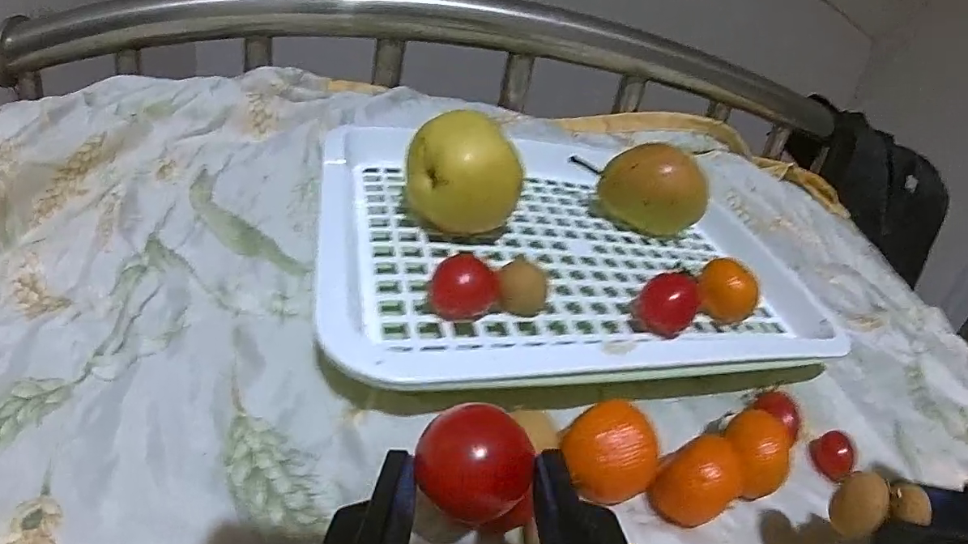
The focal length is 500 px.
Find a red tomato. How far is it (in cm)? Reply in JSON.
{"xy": [474, 464], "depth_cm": 10.9}
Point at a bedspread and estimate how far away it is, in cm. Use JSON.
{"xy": [75, 306], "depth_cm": 19.2}
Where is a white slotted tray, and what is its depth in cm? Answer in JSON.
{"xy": [351, 338], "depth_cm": 17.7}
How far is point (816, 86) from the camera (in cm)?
156.9
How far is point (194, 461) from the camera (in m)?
0.157
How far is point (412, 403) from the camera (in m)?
0.198
